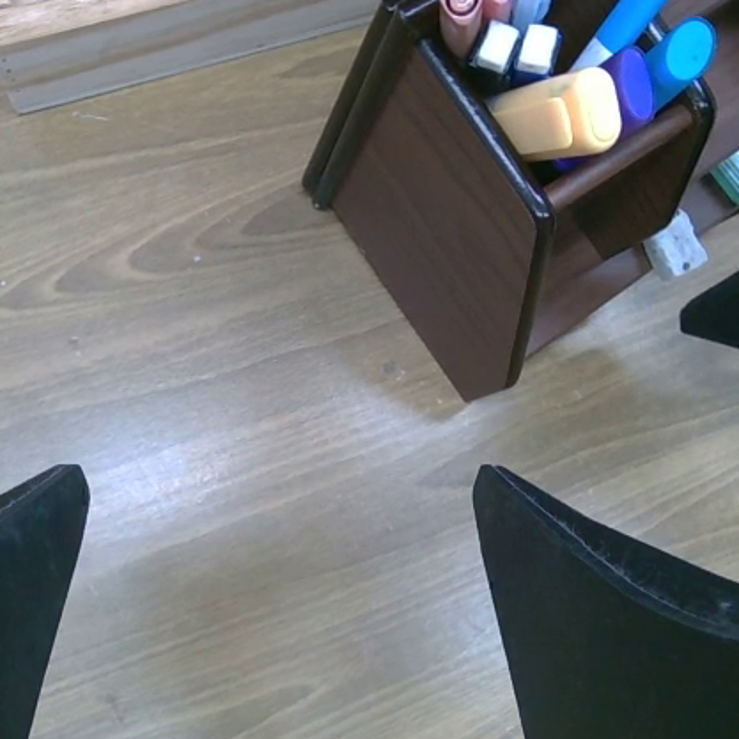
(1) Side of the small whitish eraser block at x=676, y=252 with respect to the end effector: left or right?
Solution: Right!
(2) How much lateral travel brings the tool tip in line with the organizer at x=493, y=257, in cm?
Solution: 7.3 cm right, more or less.
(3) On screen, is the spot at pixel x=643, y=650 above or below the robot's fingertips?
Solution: In the 2D image, the spot at pixel x=643, y=650 is below the robot's fingertips.
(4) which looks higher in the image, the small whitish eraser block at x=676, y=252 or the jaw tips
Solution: In the image, the small whitish eraser block at x=676, y=252 appears higher than the jaw tips.
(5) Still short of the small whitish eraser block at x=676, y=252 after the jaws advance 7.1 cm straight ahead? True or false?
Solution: True.
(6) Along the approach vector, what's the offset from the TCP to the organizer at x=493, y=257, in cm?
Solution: Looks like 11.5 cm.
